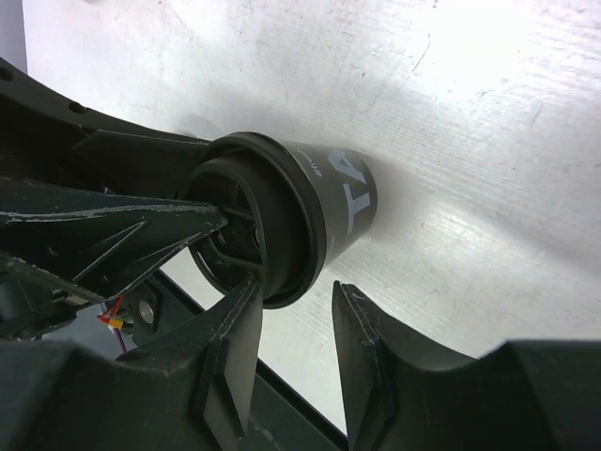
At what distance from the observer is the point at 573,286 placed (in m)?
0.19

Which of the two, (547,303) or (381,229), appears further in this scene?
(381,229)

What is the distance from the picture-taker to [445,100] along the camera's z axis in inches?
8.04

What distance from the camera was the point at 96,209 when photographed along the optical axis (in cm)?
15.5

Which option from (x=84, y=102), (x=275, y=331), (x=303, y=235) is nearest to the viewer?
(x=303, y=235)

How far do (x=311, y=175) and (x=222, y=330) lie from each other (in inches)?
3.70

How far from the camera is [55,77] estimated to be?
473 millimetres

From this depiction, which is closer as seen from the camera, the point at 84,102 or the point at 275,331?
the point at 275,331

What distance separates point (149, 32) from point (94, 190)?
8.01 inches

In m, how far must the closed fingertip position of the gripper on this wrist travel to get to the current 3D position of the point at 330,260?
0.04

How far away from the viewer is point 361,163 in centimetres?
23.4

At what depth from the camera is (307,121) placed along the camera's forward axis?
261 mm

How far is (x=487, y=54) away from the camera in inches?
7.37

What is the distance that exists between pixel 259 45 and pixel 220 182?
0.15 meters

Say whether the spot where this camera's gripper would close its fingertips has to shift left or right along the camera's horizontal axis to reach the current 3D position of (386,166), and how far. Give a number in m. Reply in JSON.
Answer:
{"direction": "right", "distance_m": 0.059}

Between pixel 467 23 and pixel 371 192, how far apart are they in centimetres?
10.2

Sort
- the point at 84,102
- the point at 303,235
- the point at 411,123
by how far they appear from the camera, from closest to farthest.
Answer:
the point at 303,235
the point at 411,123
the point at 84,102

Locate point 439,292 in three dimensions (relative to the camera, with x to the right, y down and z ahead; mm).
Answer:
(89, 43, 233)

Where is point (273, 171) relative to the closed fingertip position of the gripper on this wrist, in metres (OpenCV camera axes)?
(-0.008, -0.042, 0.011)

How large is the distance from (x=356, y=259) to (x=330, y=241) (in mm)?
97

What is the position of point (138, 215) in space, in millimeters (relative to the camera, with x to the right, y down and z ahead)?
(-71, -4, 163)

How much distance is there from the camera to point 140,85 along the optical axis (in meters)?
0.37

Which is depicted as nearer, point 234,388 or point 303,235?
point 234,388

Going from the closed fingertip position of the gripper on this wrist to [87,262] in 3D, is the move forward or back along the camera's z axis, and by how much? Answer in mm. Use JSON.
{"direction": "forward", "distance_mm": 26}

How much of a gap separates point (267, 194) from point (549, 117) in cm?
14.3

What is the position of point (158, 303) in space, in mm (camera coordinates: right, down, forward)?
(-168, 94, 440)

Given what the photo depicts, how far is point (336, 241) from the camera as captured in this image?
0.594ft
